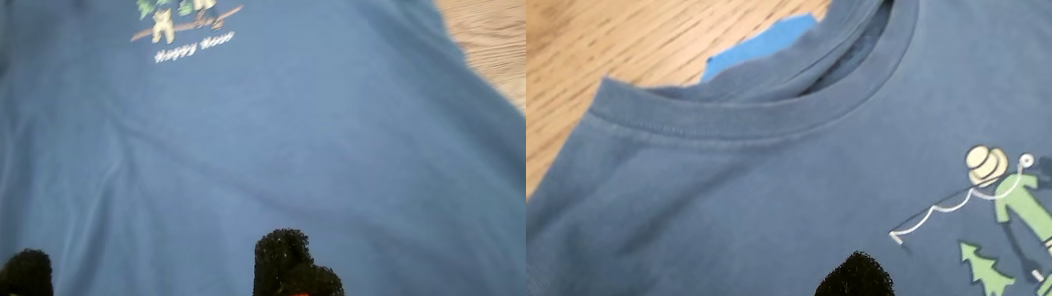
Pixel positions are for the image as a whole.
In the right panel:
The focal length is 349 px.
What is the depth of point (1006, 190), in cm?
17.4
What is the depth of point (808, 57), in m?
0.171
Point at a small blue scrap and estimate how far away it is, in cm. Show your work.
Pixel: (758, 47)
Edge pixels: (703, 73), (814, 17)
Size in pixels = √((814 - 703)² + (73 - 17)²) = 124 px
True size ≈ 6.4 cm
Depth = focal length × true size / size in pixels = 349 × 6.4 / 124 = 18.0 cm
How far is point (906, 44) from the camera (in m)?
0.183
